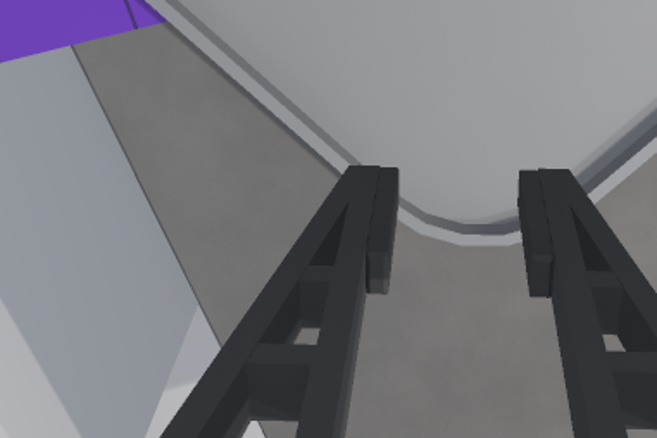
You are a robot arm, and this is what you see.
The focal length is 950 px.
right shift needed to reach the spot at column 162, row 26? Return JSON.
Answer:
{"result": false}
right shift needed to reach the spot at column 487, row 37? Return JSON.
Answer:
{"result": true}
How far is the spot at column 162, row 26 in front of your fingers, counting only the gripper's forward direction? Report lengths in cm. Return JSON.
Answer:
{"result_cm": 24.6}
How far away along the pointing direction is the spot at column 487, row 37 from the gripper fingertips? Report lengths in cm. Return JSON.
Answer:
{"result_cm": 24.6}
